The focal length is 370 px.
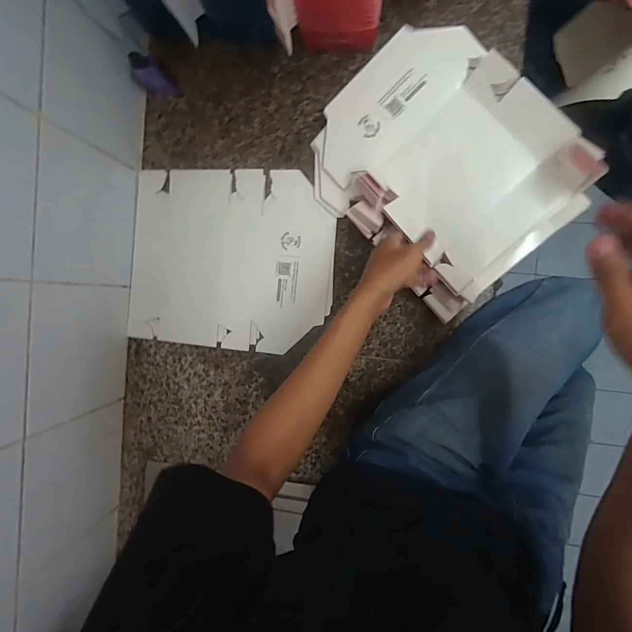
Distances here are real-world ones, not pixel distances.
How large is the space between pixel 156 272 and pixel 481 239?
1.769ft

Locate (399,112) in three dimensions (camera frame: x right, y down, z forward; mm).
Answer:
(128, -311, 559)

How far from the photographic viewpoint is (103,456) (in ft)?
1.963

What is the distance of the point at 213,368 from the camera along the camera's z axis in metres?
0.640

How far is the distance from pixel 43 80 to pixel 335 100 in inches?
15.11

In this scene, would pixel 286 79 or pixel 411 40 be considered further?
pixel 286 79

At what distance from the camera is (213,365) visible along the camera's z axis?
2.095ft

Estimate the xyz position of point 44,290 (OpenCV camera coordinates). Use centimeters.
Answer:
(-34.8, -3.3, 47.1)

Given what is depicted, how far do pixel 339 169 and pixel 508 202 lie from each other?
0.259 m

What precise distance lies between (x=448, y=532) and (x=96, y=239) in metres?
0.618

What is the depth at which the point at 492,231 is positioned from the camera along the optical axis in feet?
1.806

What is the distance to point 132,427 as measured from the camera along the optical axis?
669mm

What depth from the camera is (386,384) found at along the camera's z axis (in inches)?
23.78

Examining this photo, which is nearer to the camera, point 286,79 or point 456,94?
point 456,94

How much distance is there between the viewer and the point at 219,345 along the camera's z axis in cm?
63.5

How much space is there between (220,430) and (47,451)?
24.6 centimetres

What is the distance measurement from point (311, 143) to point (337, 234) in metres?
0.150

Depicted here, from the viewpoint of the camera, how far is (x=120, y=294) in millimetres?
622

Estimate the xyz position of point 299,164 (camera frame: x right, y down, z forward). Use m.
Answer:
(-0.028, -0.249, 0.604)

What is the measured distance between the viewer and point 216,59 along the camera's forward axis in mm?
616
